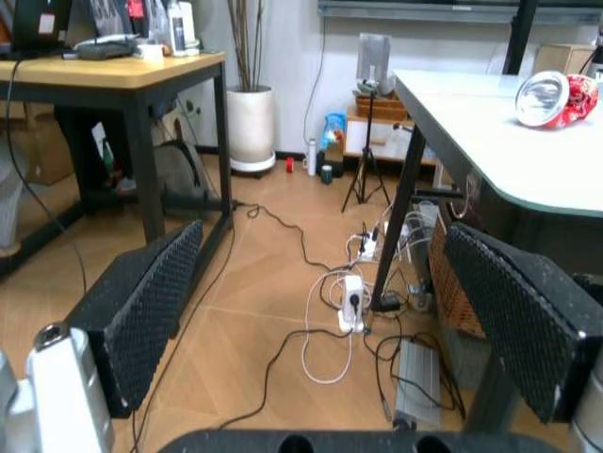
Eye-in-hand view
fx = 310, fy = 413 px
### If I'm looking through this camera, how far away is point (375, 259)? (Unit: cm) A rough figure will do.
That's 160 centimeters.

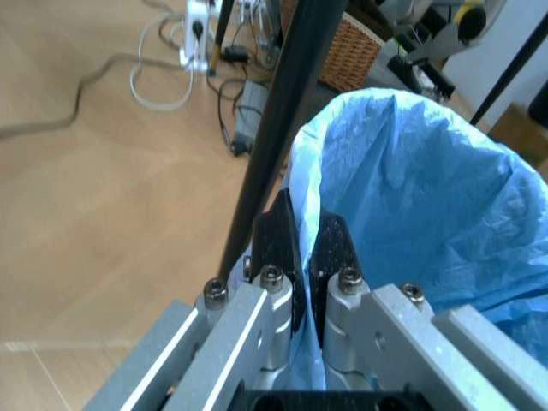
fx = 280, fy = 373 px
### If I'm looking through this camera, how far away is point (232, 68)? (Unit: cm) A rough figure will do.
That's 109 centimeters.

